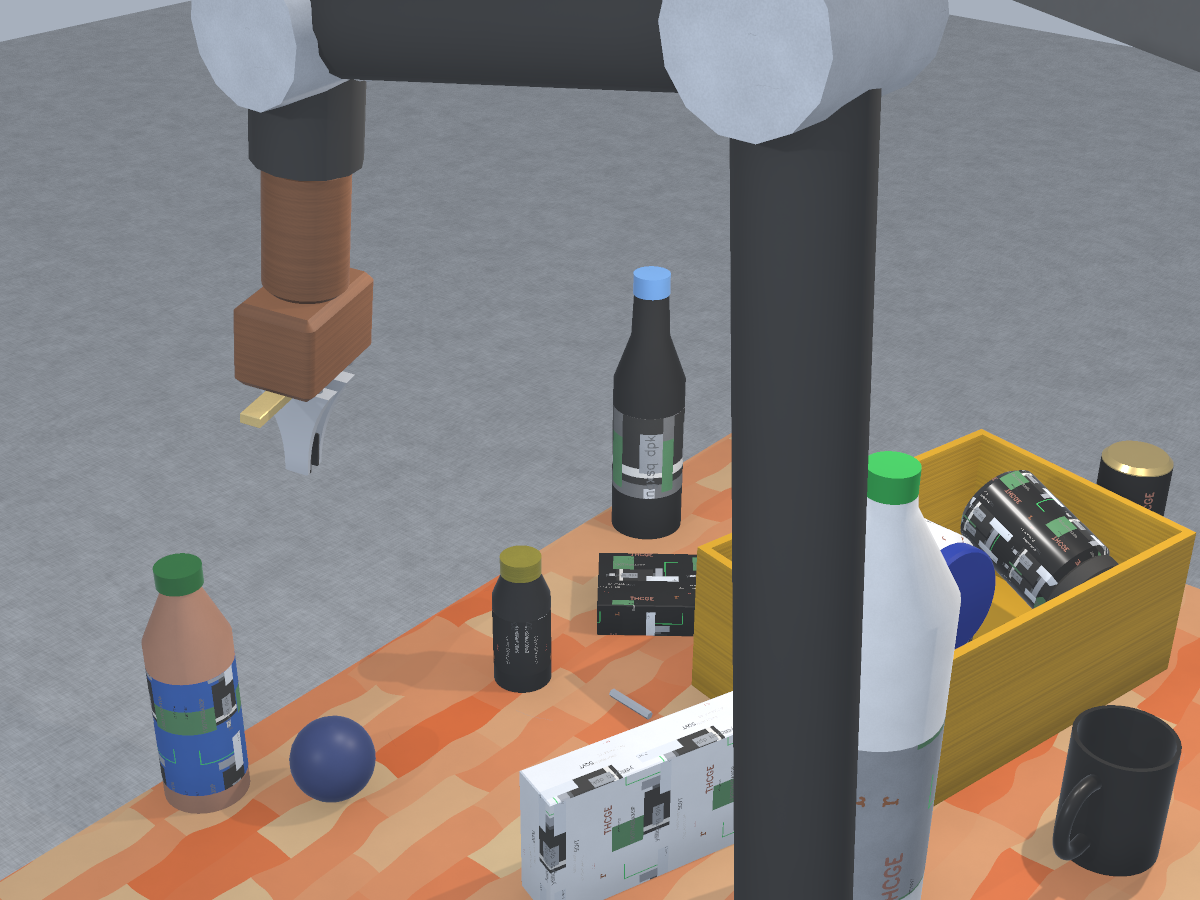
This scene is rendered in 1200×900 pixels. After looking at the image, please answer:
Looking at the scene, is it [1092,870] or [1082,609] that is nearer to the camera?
[1092,870]

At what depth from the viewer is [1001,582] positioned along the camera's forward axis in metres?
1.321

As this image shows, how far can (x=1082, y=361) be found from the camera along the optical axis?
3288mm

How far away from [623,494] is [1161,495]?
0.429 metres

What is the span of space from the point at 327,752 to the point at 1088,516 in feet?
1.952

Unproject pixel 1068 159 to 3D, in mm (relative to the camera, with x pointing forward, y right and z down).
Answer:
(4425, 1277, -792)

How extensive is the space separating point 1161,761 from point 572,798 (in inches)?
15.11

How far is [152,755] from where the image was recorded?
2.176 metres

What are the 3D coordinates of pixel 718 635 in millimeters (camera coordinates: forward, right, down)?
(1154, 84, 132)

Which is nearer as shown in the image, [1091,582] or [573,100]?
[1091,582]

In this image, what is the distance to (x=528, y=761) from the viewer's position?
1.122m

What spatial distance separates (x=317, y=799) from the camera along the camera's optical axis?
1067 millimetres

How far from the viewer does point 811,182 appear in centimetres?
57.4

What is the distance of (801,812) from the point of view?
27.41 inches

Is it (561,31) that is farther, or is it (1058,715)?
(1058,715)

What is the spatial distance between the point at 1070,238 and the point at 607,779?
321.9 centimetres

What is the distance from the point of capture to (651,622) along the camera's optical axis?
49.19 inches
